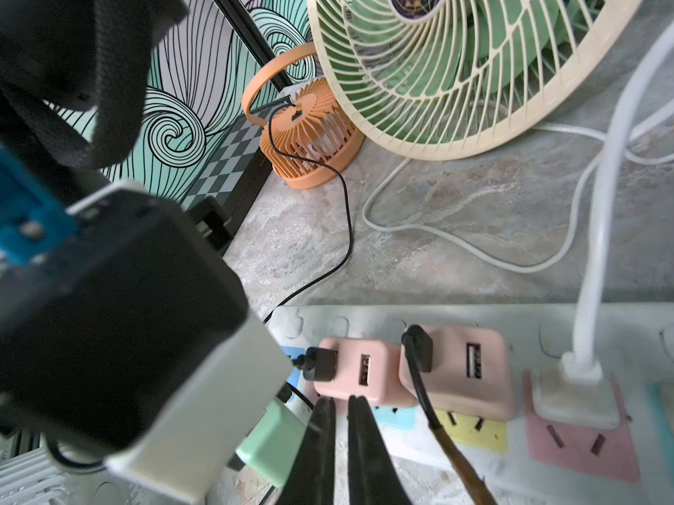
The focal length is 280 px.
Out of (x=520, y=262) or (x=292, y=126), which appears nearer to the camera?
(x=520, y=262)

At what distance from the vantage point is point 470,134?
216 mm

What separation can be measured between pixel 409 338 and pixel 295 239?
24.1 centimetres

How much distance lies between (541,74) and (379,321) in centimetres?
17.6

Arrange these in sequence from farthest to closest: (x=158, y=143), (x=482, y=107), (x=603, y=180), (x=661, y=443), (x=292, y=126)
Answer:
(x=158, y=143)
(x=292, y=126)
(x=482, y=107)
(x=661, y=443)
(x=603, y=180)

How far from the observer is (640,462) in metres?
0.112

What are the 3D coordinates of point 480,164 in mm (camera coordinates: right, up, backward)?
(129, 74, -253)

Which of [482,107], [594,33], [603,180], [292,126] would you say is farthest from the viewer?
[292,126]

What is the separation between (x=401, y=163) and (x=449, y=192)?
68 millimetres

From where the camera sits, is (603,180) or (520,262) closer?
(603,180)

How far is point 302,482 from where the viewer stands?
0.062 metres

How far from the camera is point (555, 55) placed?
0.166m

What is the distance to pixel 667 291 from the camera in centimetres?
14.9

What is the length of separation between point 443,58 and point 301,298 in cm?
22.1

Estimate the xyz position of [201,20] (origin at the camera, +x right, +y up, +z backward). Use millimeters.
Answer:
(-271, 430, -556)

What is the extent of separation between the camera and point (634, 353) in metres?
0.127

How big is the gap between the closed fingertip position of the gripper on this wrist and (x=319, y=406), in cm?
0.9

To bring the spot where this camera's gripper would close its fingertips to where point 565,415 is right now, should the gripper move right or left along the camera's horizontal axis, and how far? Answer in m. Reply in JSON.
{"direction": "right", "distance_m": 0.096}

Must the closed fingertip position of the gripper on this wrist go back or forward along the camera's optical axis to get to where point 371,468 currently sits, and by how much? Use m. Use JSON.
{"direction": "back", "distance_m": 0.031}

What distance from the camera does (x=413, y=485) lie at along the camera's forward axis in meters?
0.168

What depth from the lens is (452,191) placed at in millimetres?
255

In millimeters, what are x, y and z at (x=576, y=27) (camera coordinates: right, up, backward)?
(134, 118, -158)

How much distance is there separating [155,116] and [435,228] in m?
0.581

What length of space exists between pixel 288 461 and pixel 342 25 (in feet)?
0.954

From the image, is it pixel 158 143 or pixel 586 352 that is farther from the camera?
pixel 158 143

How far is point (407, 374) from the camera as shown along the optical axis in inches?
5.43

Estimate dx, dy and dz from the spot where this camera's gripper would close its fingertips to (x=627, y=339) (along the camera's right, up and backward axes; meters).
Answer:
(0.133, 0.012, -0.034)
